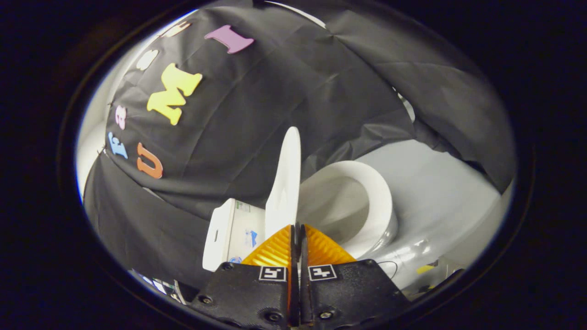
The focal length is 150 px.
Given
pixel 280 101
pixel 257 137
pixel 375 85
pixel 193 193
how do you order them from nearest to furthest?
pixel 375 85 → pixel 280 101 → pixel 257 137 → pixel 193 193

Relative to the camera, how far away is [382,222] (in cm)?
24.8

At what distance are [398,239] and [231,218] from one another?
0.692 meters

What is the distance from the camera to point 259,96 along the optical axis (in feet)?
2.321

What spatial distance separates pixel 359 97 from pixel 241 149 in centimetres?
80.3

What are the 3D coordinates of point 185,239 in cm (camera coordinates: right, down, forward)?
(-99.9, 72.8, 84.7)

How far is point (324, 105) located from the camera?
0.786 meters

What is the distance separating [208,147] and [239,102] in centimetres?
40.0

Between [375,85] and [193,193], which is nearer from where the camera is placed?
[375,85]

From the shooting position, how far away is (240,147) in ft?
2.946

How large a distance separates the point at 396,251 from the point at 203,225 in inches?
58.12

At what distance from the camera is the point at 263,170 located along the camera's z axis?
106.1 centimetres

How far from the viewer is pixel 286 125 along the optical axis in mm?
863

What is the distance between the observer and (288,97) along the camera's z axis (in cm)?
74.5

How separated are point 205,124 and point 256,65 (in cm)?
49.3

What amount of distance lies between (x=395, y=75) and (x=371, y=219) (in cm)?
55.3

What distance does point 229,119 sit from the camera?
2.477ft

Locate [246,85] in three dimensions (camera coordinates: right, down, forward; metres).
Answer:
(-0.276, -0.507, 0.641)

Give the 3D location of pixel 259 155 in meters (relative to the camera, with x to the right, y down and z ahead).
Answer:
(-0.257, -0.095, 0.965)

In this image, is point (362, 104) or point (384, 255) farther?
point (362, 104)

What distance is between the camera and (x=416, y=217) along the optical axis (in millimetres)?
436

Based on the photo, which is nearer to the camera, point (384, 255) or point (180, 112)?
point (384, 255)

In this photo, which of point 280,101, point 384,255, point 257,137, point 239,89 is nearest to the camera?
point 384,255
